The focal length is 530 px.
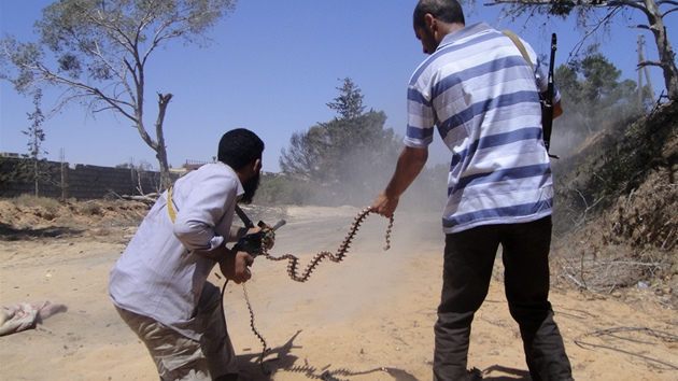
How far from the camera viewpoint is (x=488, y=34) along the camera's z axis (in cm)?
238

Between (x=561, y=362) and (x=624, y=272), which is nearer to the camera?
(x=561, y=362)

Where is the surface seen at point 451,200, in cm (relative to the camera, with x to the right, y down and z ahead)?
(50, 5, 235)

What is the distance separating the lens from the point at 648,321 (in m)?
3.97

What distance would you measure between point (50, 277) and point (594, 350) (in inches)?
254

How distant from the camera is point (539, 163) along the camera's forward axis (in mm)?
2254

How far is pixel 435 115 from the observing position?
7.95ft

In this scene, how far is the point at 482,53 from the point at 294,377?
83.2 inches

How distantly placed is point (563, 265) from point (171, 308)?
4.37m

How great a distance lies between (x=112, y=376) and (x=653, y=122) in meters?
8.00

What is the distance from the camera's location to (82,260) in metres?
8.73

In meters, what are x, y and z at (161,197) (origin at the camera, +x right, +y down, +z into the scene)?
(-0.90, 0.04, 2.70)

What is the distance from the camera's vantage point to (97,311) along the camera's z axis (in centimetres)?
498

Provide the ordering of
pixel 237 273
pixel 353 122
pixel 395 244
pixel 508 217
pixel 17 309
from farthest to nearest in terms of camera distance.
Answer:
pixel 353 122
pixel 395 244
pixel 17 309
pixel 237 273
pixel 508 217

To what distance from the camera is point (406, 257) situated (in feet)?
21.1

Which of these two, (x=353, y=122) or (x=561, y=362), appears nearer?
(x=561, y=362)

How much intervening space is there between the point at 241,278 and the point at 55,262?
7.36 m

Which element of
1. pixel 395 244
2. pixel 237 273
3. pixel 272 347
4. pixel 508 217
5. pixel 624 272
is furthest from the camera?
pixel 395 244

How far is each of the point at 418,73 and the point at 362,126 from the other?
3217 centimetres

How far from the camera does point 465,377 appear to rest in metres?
2.42

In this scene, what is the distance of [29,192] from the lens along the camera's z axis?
57.2 feet

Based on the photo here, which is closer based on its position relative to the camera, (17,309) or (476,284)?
(476,284)

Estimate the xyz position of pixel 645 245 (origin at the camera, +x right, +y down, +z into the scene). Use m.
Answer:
(3.23, 0.58, 5.62)
